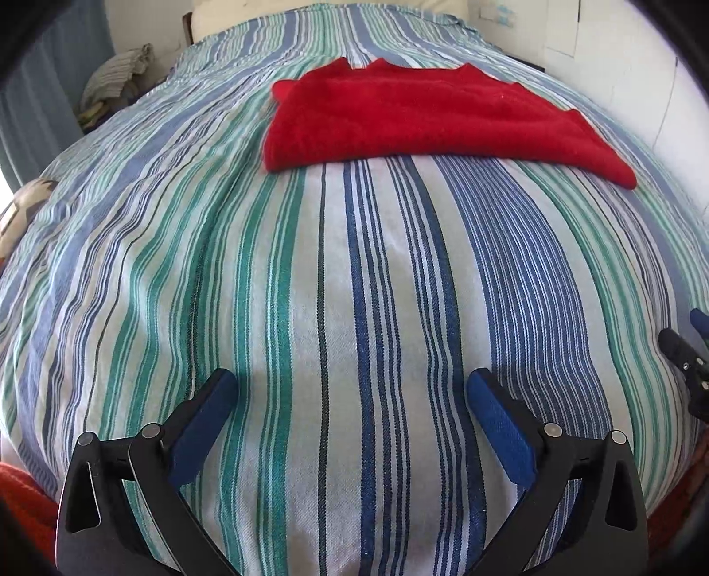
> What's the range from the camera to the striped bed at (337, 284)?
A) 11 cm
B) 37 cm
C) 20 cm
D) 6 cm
A
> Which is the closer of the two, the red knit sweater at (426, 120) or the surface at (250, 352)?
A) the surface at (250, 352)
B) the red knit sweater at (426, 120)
A
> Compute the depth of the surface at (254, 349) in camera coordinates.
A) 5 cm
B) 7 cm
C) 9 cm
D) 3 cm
C
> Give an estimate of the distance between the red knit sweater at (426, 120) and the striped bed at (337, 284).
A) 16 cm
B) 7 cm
A
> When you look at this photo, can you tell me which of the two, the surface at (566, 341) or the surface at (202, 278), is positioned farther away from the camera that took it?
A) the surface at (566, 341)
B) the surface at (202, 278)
B
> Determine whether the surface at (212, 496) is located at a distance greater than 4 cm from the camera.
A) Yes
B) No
A
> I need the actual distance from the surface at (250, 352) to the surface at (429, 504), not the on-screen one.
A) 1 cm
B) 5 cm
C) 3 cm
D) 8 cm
D
